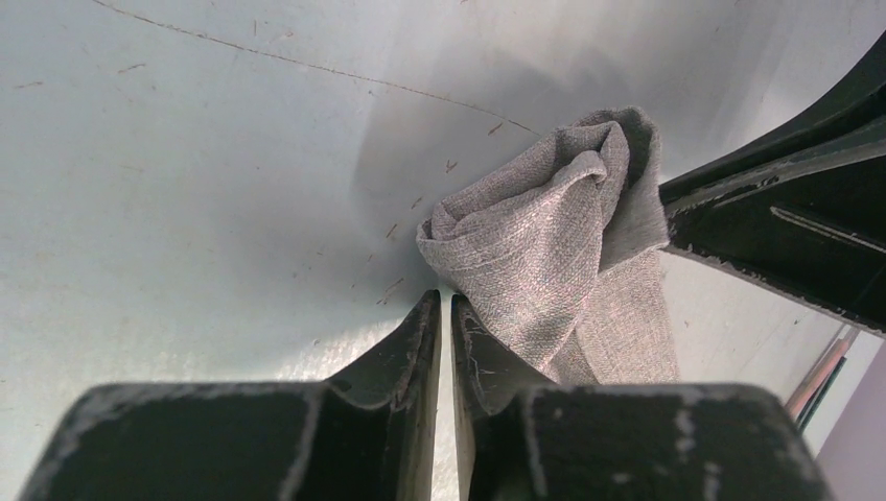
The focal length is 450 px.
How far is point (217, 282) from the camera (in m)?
0.114
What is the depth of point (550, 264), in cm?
12.7
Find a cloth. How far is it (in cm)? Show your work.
Location: (542, 240)
Edges: (428, 262), (665, 243)
Size in pixels = √((665 − 428)² + (262 − 243)²) = 238 px
Actual size ≈ 7.0 cm
Depth = focal length × actual size ÷ size in pixels = 450 × 7.0 ÷ 238 = 13.2 cm
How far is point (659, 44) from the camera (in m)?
0.168
